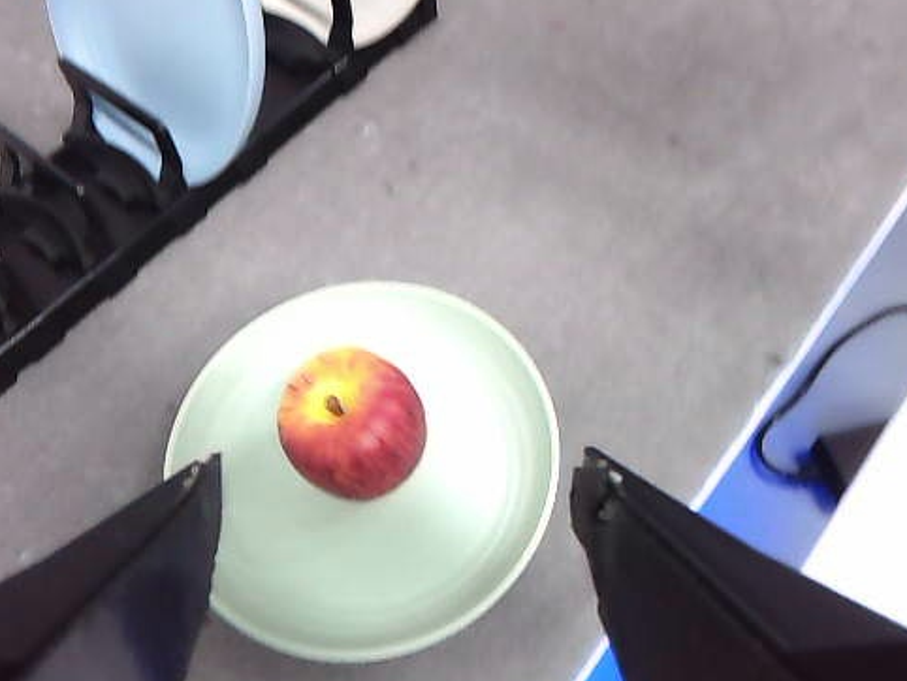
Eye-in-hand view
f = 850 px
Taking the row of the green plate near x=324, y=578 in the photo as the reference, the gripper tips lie above it.
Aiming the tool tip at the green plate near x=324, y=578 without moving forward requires 3.7 centimeters to the left and 20.3 centimeters down.
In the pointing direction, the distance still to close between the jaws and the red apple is 26.1 centimeters.
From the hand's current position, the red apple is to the left.
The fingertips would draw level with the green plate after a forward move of 23.6 centimeters.
